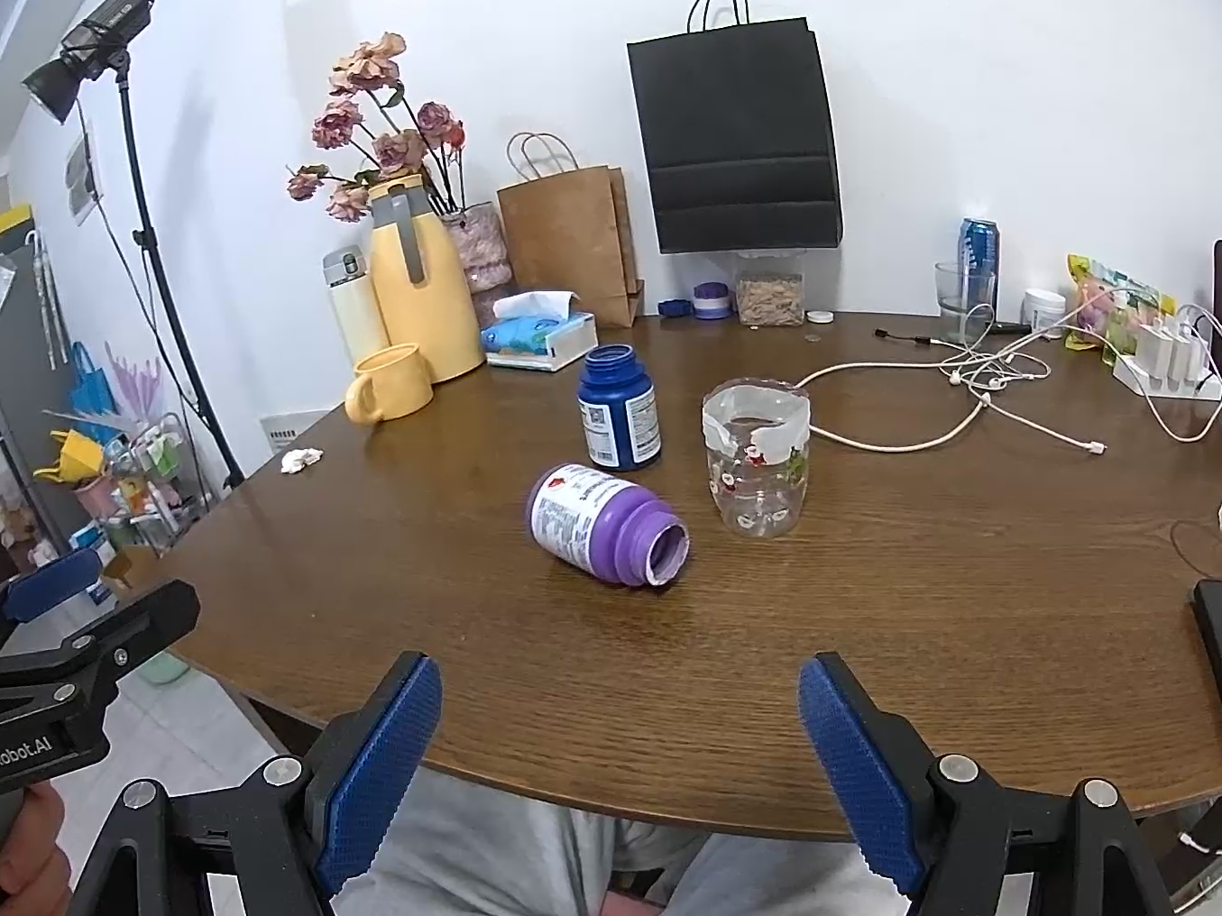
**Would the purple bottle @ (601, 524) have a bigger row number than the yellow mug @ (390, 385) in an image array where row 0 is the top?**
yes

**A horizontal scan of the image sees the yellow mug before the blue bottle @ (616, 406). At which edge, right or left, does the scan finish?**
right

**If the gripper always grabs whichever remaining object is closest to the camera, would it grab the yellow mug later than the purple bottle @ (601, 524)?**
yes

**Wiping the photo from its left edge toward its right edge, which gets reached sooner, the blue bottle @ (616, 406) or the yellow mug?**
the yellow mug

